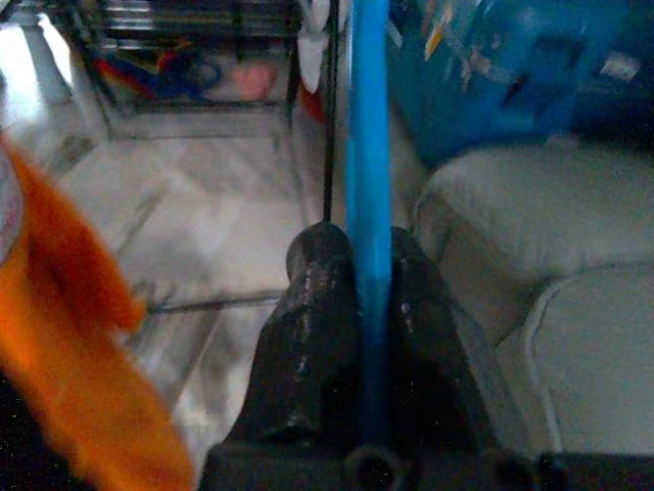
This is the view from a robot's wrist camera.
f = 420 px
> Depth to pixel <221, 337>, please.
87.7 centimetres.
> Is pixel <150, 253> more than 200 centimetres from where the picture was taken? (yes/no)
No.
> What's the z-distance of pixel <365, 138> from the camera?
7.8 centimetres.
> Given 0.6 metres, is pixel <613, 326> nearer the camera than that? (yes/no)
Yes.
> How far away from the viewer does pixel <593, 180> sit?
44.1 centimetres.
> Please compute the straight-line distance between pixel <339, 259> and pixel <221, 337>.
85.5 centimetres.
